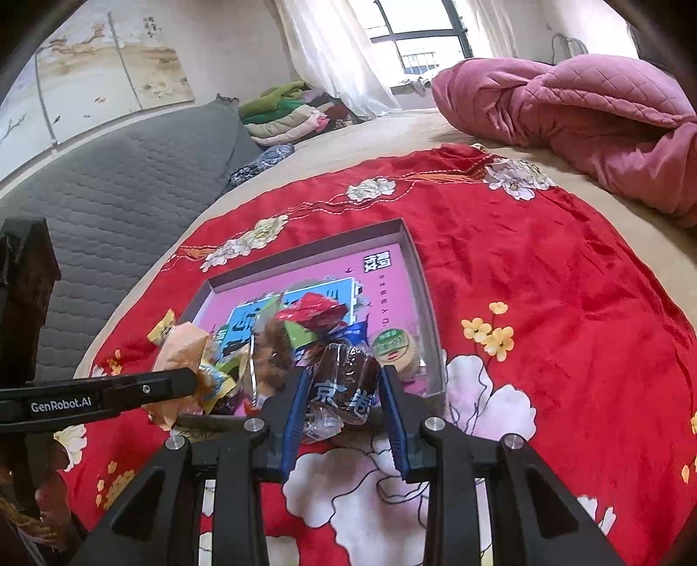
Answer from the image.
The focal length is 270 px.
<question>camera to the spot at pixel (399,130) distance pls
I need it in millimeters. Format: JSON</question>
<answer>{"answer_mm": 896}</answer>
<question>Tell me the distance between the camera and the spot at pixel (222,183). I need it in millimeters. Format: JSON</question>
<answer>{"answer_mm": 1140}</answer>
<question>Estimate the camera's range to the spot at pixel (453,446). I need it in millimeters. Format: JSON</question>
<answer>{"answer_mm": 66}</answer>
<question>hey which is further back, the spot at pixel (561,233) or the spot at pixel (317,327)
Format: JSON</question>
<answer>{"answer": "spot at pixel (561,233)"}</answer>
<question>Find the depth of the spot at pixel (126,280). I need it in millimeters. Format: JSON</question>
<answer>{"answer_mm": 612}</answer>
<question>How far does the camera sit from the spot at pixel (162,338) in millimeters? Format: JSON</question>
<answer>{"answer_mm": 215}</answer>
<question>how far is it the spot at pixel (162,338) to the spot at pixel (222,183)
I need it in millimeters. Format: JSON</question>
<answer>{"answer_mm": 1206}</answer>
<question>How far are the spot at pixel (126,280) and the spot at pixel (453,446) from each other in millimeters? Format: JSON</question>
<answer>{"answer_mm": 897}</answer>
